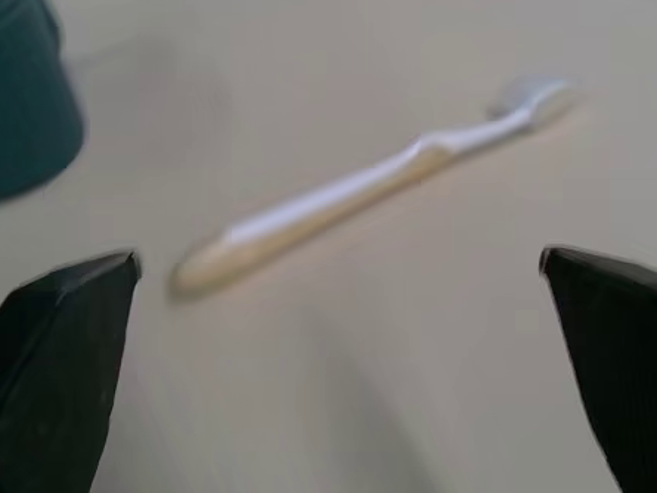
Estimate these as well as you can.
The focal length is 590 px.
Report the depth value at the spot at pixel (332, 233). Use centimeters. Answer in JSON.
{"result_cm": 20.1}

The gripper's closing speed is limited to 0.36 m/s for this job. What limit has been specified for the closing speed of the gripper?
The closing speed of the gripper is limited to 0.36 m/s.

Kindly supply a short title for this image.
Toothbrush Between Gripper Fingers

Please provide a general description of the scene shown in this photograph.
A toothbrush with a white and tan handle lies diagonally on a plain, pale surface, and the image is somewhat blurred. Part of a dark teal object is visible in the upper left corner. Two dark gripper fingers extend into view from the left and right edges.

